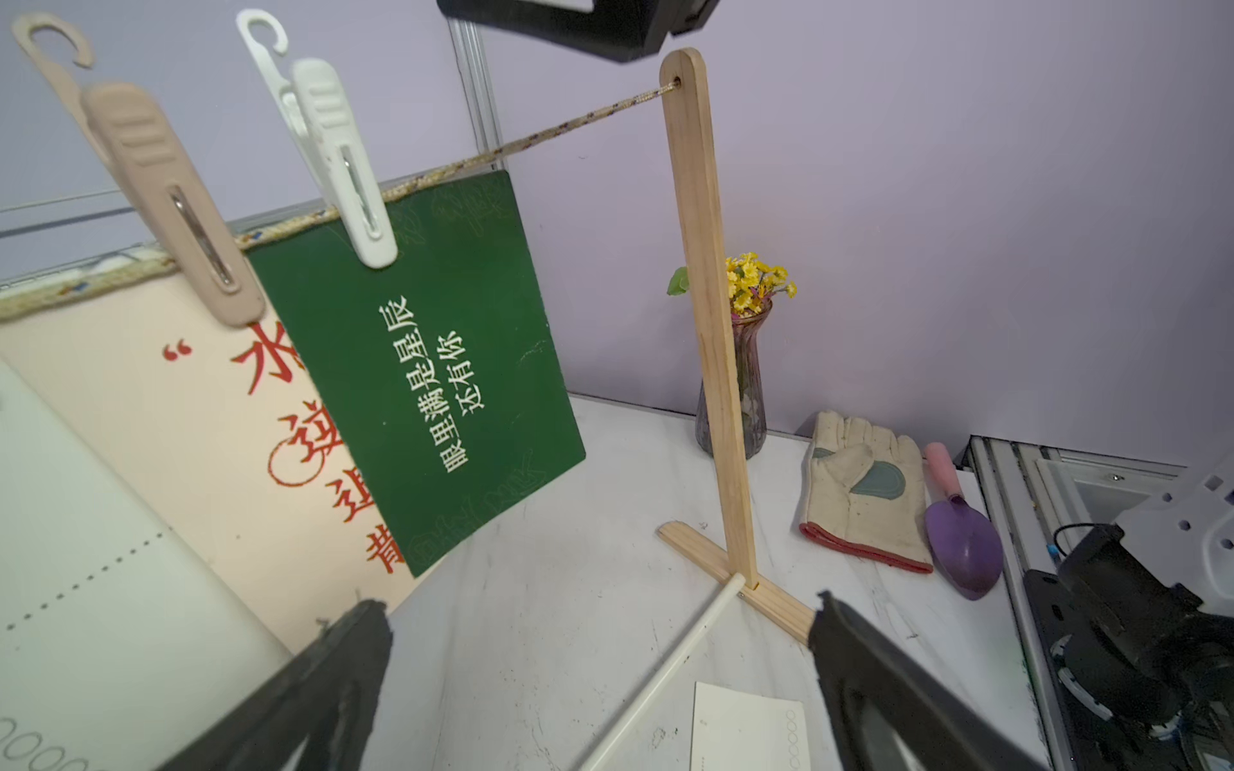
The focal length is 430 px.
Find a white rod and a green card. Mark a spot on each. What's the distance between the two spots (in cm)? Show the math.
White rod: pixel (679, 656), depth ≈ 41.2 cm
Green card: pixel (421, 338), depth ≈ 17.6 cm
Difference across the image ≈ 30.0 cm
Depth difference = 41.2 − 17.6 = 23.6 cm
Straight-line distance = √(difference across the image² + depth difference²) = √(30.0² + 23.6²) = 38.2 cm
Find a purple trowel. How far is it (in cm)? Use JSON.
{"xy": [961, 536], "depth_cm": 46.5}
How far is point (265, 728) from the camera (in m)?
0.06
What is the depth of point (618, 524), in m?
0.57
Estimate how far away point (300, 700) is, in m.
0.07
